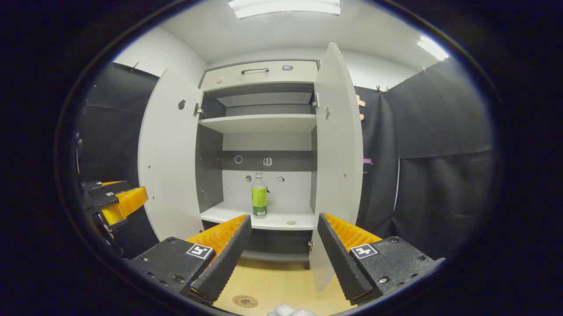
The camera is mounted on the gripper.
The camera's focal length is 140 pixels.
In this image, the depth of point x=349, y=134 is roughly 0.209 metres.
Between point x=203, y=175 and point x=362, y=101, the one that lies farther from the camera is point x=362, y=101.
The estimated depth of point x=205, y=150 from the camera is 0.555 metres.
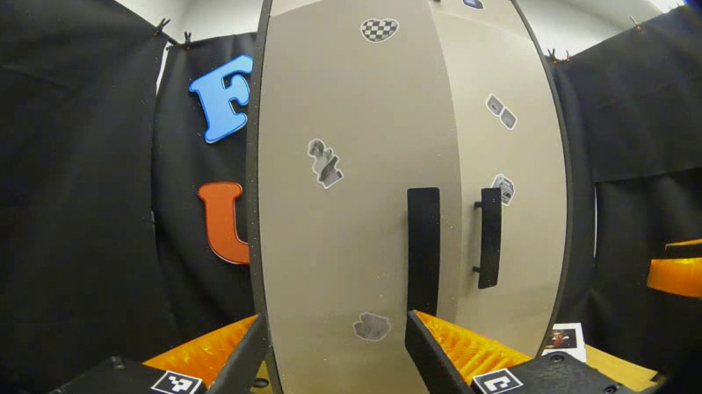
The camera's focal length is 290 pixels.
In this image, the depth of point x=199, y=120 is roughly 0.927 metres.
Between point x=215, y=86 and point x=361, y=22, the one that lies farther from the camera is point x=215, y=86.
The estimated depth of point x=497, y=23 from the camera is 0.400 metres.
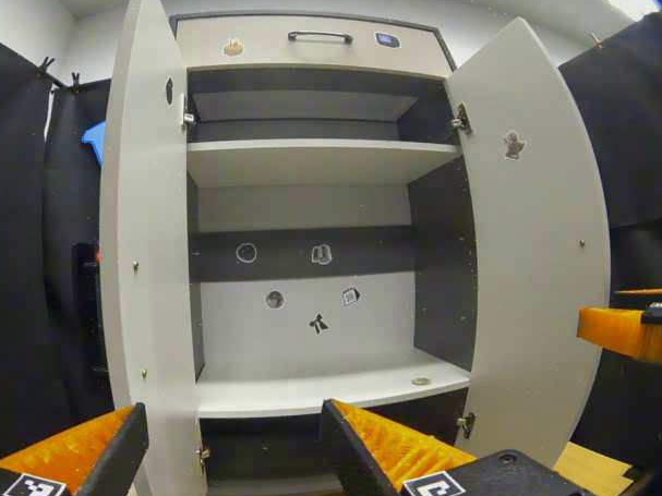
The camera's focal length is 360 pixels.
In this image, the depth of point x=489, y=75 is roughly 0.456 metres.
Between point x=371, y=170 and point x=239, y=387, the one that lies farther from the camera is point x=371, y=170.
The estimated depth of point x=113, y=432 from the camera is 0.101 metres.
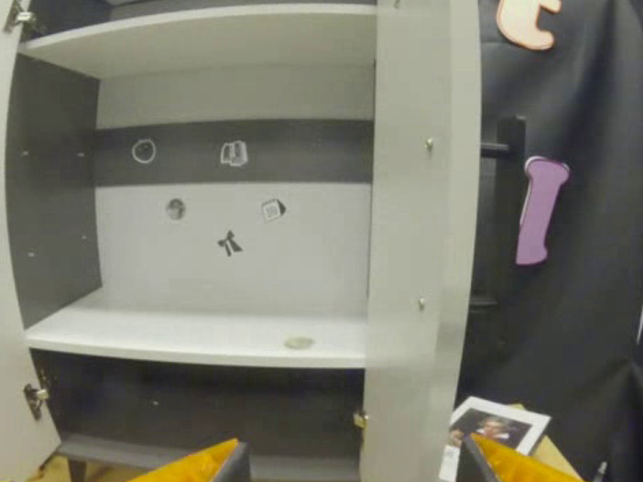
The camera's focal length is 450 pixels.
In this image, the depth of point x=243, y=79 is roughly 0.655 metres.
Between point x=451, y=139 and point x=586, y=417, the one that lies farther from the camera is point x=586, y=417.
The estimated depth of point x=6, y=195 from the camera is 0.455 metres.
